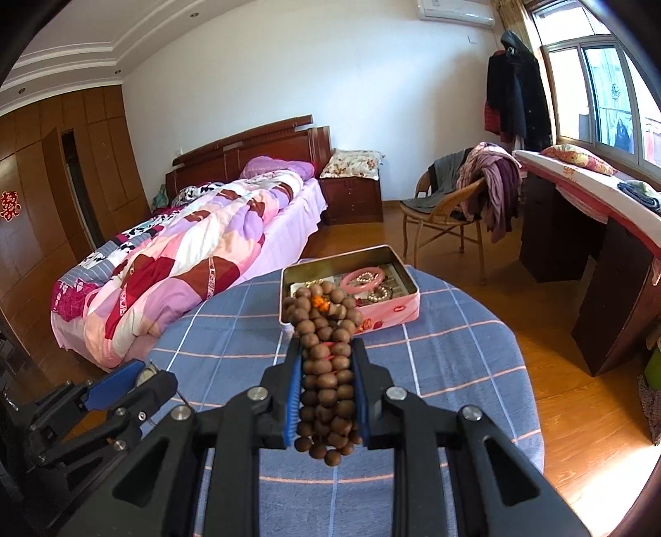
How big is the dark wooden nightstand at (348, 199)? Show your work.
True span ≈ 48.6 cm
Opposite edges: (327, 201), (381, 198)
Span in the image = √((381 − 327)² + (201 − 198)²) = 54 px
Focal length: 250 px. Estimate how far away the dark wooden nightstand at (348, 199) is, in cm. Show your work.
Depth = focal length × true span ÷ span in the image = 250 × 48.6 ÷ 54 = 225.0 cm
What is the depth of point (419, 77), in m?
1.668
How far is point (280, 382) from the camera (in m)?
0.083
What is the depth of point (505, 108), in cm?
124.1
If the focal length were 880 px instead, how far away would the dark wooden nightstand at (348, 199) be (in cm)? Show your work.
Depth = focal length × true span ÷ span in the image = 880 × 48.6 ÷ 54 = 792.0 cm
